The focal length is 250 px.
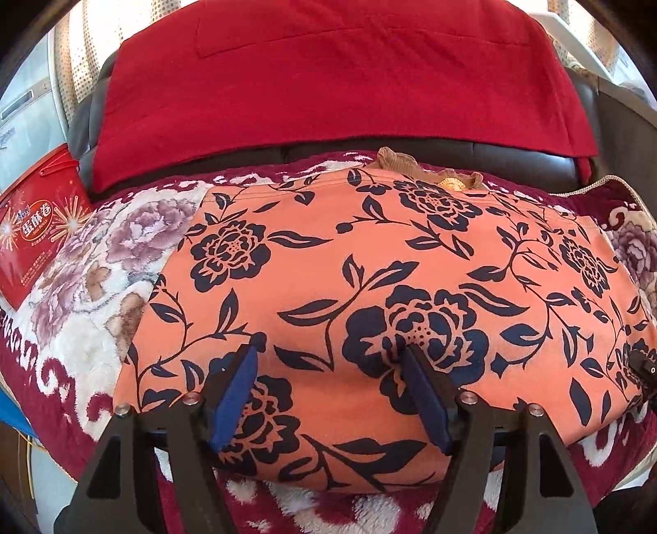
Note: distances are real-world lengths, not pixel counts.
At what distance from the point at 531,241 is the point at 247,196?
0.866 feet

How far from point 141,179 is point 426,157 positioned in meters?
0.556

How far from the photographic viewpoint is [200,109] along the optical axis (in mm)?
347

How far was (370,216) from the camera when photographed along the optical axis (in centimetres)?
17.1

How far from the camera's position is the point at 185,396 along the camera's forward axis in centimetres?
7.0

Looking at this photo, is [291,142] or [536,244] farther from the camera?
[291,142]

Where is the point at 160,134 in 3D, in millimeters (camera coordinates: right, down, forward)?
(-336, -292, 362)

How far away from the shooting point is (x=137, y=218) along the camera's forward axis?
26.5 cm

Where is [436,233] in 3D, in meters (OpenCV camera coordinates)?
(0.075, -0.031, 0.159)

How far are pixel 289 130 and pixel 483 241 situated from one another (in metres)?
0.348

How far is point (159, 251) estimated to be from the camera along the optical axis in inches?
9.17

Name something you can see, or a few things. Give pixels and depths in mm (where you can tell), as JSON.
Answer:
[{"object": "red cloth", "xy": [329, 81], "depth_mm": 323}, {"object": "plush floral blanket", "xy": [94, 287]}, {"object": "red printed tin", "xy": [33, 230]}, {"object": "frilly brown collar", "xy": [410, 164], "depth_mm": 241}]

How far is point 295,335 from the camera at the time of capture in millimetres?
126

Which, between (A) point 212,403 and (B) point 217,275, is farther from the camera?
(B) point 217,275

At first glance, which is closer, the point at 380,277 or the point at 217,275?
the point at 380,277

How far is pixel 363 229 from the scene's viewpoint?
0.162 meters

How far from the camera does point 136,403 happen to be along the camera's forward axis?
0.110 m

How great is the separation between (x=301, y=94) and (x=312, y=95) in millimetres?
20
